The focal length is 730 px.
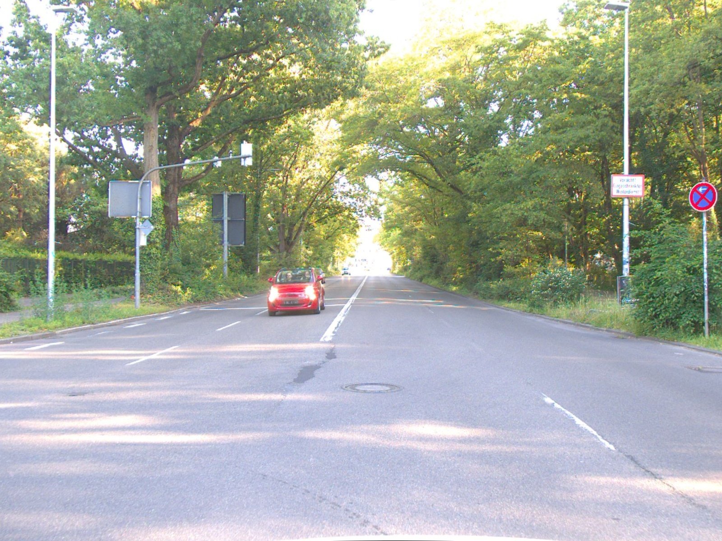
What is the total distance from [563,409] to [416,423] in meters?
1.74

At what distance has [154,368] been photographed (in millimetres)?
11581

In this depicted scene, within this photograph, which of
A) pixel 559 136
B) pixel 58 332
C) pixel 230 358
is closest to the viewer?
pixel 230 358

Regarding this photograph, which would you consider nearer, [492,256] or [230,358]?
[230,358]

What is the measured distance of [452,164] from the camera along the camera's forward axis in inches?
1873

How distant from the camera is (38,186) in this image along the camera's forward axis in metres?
46.6

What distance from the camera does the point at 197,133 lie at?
3634cm

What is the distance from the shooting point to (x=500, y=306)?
30.3m

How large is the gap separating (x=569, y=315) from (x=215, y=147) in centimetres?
2448

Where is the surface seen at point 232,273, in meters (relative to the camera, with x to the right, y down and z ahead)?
(-8.21, 0.17, 47.00)

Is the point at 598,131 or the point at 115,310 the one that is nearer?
the point at 115,310

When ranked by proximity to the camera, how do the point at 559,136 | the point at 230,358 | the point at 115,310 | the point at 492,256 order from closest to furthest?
the point at 230,358, the point at 115,310, the point at 559,136, the point at 492,256

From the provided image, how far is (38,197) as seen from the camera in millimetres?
48656

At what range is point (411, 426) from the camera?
714 centimetres

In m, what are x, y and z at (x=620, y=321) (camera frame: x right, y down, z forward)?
(6.85, 1.29, 18.97)

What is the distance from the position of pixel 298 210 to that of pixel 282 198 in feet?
11.8

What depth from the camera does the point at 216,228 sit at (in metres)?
38.6

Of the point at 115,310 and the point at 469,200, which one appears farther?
the point at 469,200

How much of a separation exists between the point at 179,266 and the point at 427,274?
46459 mm

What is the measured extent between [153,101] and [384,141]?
638 inches

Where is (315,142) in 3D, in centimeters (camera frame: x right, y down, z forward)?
(-419, -1117, 6678)

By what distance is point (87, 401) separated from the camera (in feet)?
28.4

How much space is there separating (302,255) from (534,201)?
162 feet
